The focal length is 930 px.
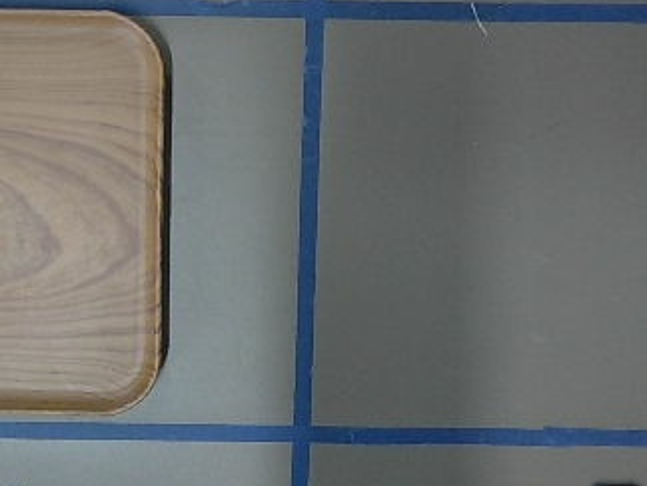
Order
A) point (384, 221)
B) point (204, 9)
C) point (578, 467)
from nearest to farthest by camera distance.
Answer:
1. point (204, 9)
2. point (384, 221)
3. point (578, 467)

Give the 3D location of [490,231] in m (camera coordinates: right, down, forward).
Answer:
(0.092, -0.007, 0.531)

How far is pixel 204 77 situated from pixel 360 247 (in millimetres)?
129

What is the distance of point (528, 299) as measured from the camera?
0.541 meters

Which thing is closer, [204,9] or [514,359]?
[204,9]

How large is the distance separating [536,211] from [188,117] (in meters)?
0.200

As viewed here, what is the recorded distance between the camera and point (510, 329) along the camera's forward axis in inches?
21.37

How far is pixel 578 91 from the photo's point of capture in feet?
1.708

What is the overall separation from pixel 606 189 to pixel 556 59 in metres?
0.078

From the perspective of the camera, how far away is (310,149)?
512 mm

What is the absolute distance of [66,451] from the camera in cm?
53.1

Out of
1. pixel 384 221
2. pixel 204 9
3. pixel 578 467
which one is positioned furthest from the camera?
pixel 578 467

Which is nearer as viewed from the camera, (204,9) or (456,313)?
(204,9)

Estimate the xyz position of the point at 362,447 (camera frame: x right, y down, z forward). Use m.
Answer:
(0.022, 0.117, 0.548)

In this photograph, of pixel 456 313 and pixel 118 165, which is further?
pixel 456 313

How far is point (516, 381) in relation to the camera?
1.802 feet

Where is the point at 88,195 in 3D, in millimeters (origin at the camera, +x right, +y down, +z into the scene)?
(-130, -26, 504)

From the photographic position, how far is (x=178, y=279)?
519 millimetres

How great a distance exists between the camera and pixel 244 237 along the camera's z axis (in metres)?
0.518

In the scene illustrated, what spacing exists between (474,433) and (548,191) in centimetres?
14.5

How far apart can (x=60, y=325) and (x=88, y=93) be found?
0.132 meters

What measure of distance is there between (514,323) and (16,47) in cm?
31.7

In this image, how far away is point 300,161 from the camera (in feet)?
1.682
